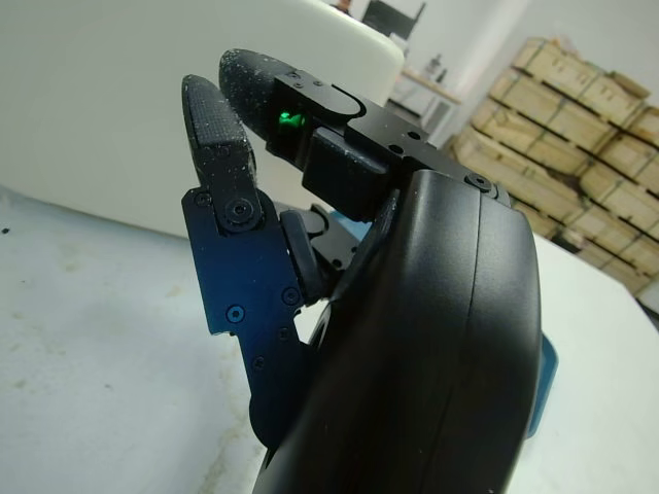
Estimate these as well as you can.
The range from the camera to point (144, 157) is 18.6 cm.
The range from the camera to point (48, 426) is 11.9 cm.
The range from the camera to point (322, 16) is 15.0 cm.
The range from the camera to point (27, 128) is 16.6 cm.
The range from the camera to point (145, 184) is 19.6 cm.
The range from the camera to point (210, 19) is 14.6 cm.
